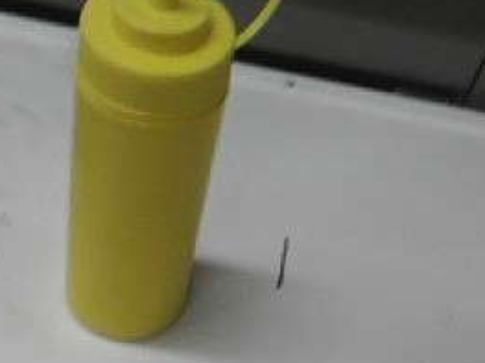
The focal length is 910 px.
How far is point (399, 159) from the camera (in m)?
0.572
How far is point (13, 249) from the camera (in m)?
0.490
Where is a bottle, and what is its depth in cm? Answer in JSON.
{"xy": [153, 34], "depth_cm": 32.9}
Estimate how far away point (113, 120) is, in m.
0.345
